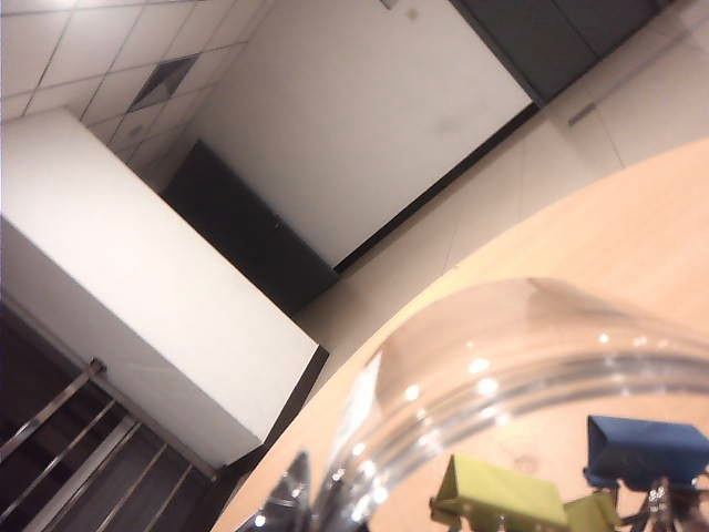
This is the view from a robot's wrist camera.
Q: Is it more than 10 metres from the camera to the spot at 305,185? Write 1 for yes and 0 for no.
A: 0
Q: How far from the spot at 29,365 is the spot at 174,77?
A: 2.50 metres
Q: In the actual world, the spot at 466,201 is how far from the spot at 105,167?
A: 2.77 metres
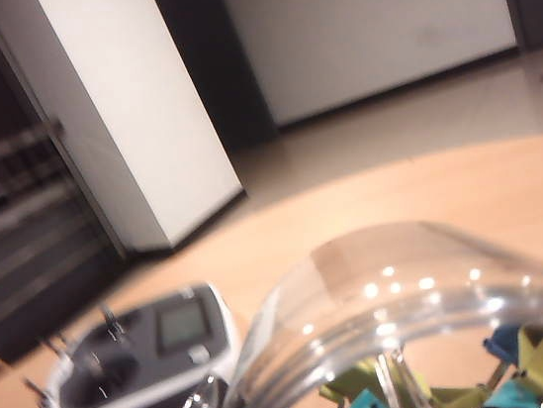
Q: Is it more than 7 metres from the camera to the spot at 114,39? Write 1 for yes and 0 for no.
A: 0
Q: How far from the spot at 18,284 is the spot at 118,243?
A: 0.76 metres
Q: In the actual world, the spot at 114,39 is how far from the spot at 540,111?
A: 2.84 metres
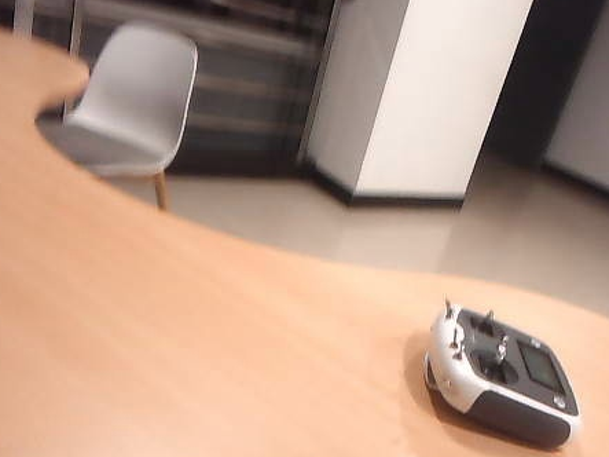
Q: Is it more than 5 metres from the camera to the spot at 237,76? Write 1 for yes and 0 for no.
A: 0
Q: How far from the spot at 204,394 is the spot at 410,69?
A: 3.06 metres
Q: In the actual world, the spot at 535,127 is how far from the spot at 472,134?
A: 2.21 metres
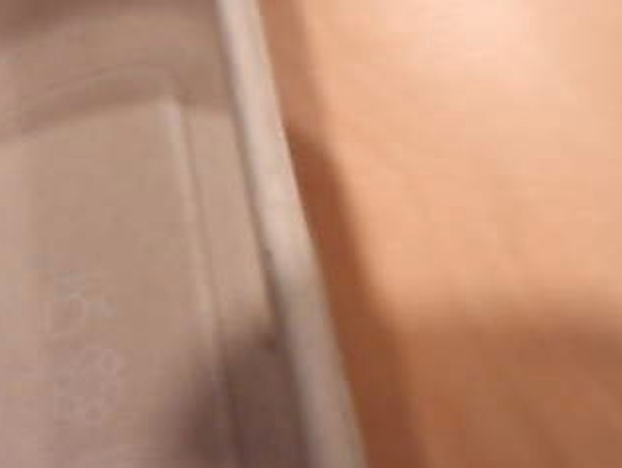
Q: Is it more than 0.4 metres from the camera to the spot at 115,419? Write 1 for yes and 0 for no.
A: 0
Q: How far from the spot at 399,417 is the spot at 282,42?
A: 0.08 metres
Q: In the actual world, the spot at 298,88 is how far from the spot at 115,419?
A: 0.07 metres
